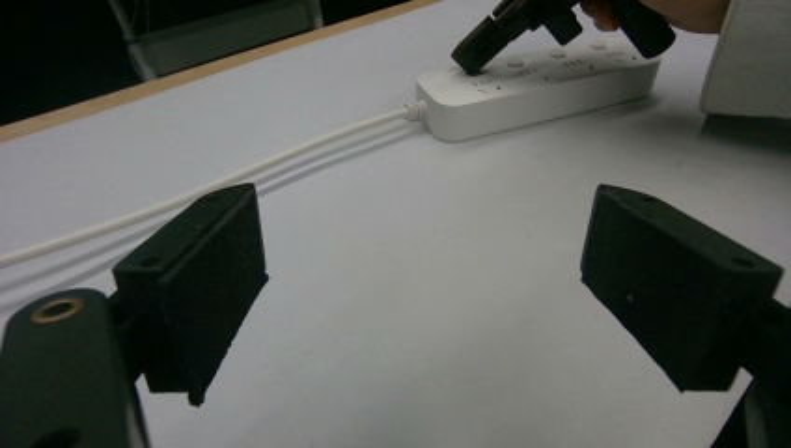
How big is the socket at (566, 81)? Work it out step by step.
Real span ≈ 19.6 cm
Edges: (427, 109), (659, 63)
Apparent span = sqrt((659 - 427)^2 + (109 - 63)^2) = 237 px
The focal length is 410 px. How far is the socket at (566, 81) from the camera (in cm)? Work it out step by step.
Distance from the camera = focal length * real span / apparent span = 410 * 19.6 / 237 = 33.9 cm
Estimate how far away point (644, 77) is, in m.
0.33
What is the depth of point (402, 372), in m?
0.18
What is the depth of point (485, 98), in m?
0.30
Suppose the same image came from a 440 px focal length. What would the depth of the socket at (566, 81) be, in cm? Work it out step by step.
Distance from the camera = focal length * real span / apparent span = 440 * 19.6 / 237 = 36.4 cm
